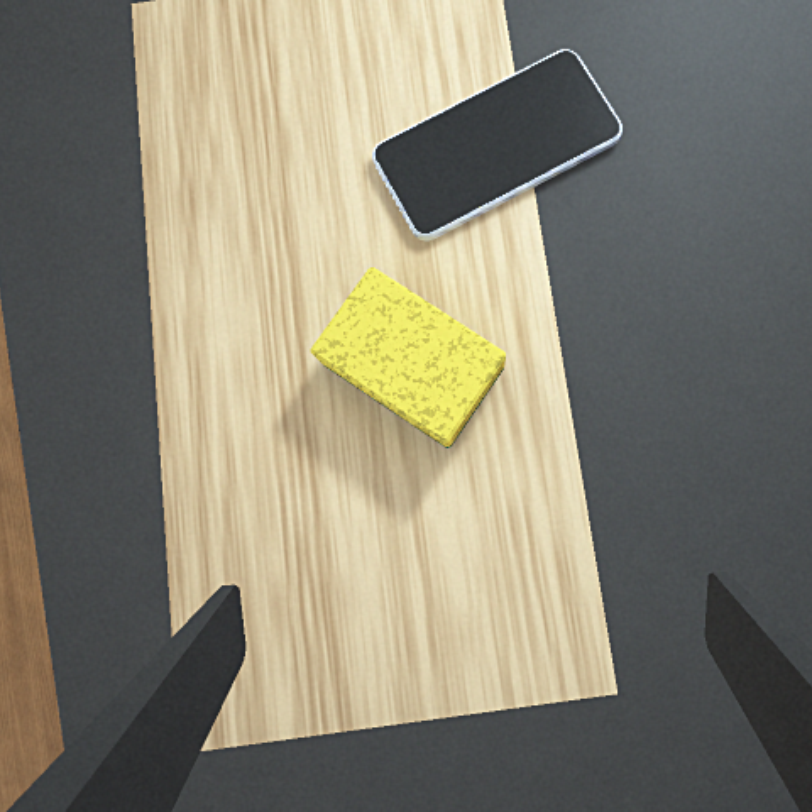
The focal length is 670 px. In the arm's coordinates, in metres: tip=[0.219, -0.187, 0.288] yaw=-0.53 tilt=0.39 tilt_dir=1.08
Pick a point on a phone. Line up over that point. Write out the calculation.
Phone: pixel (496, 144)
Where the gripper would land: (478, 543)
Gap right in the image: about 0.019 m
Gap up in the image: about 0.251 m
Image right, in the arm's axes = (cos(yaw), sin(yaw)) = (cos(-0.53), sin(-0.53)) = (0.863, -0.506)
Image up, in the arm's axes = (-sin(yaw), cos(yaw)) = (0.506, 0.863)
Move = gap right * image right + gap up * image up = 0.019 * (0.863, -0.506) + 0.251 * (0.506, 0.863) = (0.143, 0.207) m
New position = tip + move = (0.219, -0.187) + (0.143, 0.207) = (0.362, 0.020) m
Distance to move = sqrt(0.143^2 + 0.207^2) = 0.252 m
Lined up before moving (within 0.02 m)? 0.252 >= 0.02, so no
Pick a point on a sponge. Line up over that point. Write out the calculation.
Sponge: pixel (410, 356)
Where the gripper would land: (478, 543)
Gap right in the image: about -0.036 m
Gap up in the image: about 0.107 m
Image right, in the arm's axes = (cos(yaw), sin(yaw)) = (cos(-0.53), sin(-0.53)) = (0.863, -0.506)
Image up, in the arm's axes = (-sin(yaw), cos(yaw)) = (0.506, 0.863)
Move = gap right * image right + gap up * image up = -0.036 * (0.863, -0.506) + 0.107 * (0.506, 0.863) = (0.023, 0.111) m
New position = tip + move = (0.219, -0.187) + (0.023, 0.111) = (0.242, -0.076) m
Distance to move = sqrt(0.023^2 + 0.111^2) = 0.113 m
Lined up before moving (within 0.02 m)? 0.113 >= 0.02, so no
